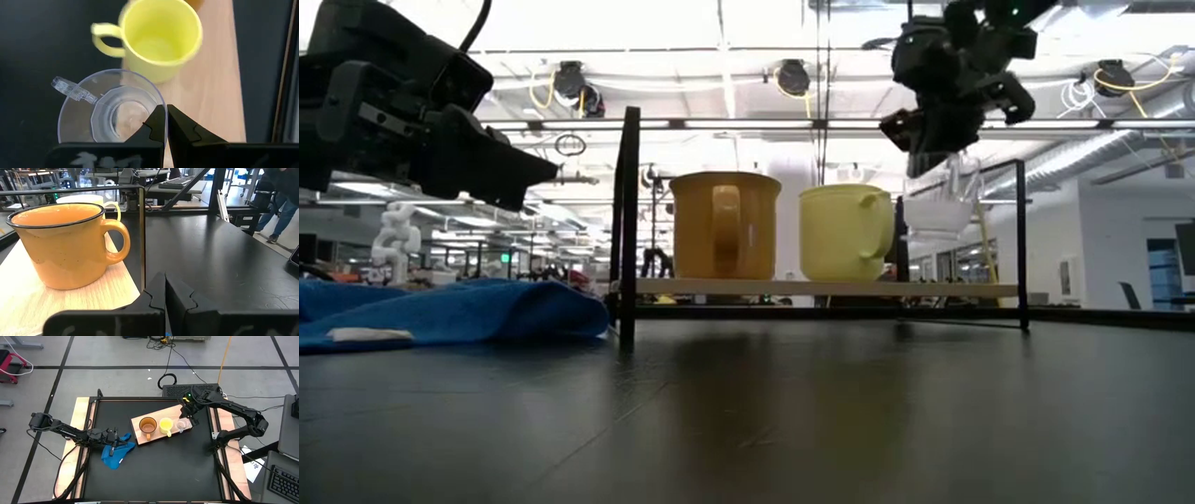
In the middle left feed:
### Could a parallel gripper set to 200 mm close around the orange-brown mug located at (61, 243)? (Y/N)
Y

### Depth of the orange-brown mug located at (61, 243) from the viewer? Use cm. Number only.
17.2

